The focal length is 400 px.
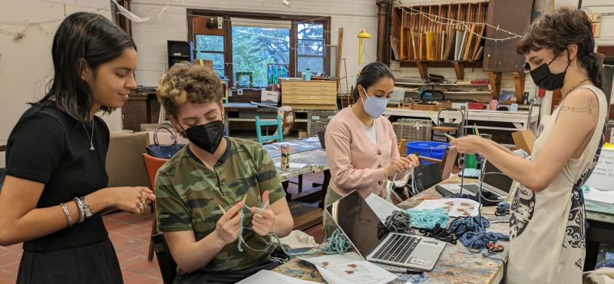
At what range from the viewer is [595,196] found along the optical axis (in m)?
2.15

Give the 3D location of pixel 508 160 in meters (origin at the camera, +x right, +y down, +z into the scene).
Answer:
(0.73, 0.07, 1.45)

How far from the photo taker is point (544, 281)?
4.67 ft

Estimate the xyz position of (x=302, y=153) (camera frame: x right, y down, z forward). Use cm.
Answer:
(-5, 11, 414)

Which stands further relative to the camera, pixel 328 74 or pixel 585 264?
pixel 328 74

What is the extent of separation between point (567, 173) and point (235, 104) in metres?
6.86

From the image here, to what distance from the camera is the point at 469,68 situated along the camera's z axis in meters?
7.80

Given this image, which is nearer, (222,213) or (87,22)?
(87,22)

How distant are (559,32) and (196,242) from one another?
4.83 feet

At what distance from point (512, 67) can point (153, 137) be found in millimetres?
5914

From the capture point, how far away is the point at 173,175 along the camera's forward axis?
1.53 metres

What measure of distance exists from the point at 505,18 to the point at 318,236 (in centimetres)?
537

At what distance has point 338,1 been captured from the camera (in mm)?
8375

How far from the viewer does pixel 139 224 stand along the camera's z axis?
4078mm

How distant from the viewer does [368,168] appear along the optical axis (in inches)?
90.1

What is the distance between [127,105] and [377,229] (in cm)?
634

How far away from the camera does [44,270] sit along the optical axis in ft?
4.02

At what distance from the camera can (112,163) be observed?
4242 millimetres

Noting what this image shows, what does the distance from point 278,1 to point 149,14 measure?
8.33ft

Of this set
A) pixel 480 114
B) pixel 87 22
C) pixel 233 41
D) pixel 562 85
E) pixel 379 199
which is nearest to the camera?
pixel 87 22

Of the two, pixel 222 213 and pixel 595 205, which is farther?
pixel 595 205

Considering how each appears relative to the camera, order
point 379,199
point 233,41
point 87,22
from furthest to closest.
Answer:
1. point 233,41
2. point 379,199
3. point 87,22

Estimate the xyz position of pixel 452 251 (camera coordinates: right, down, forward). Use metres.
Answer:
(0.60, 0.45, 1.66)
